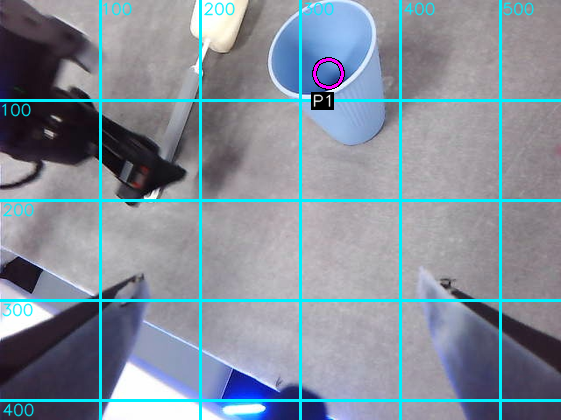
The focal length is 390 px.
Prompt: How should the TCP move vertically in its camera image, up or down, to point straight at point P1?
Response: up

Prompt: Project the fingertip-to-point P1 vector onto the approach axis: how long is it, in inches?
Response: 10.4

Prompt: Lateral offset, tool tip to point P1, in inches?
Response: 1.5 right

